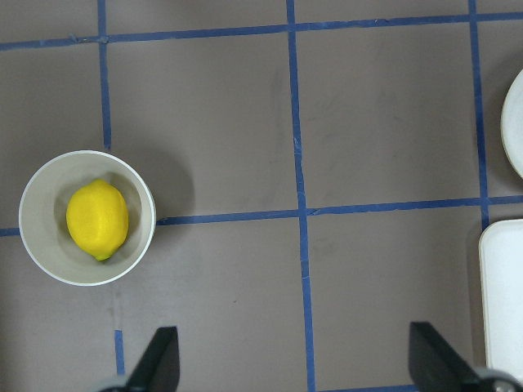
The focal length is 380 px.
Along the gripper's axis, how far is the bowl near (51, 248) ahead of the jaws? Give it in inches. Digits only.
11.0
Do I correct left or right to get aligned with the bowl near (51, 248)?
left
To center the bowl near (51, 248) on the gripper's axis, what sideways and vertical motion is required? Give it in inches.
left 10.2, then down 1.4
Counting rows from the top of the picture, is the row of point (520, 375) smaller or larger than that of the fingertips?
larger
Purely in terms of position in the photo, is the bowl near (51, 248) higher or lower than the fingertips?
higher
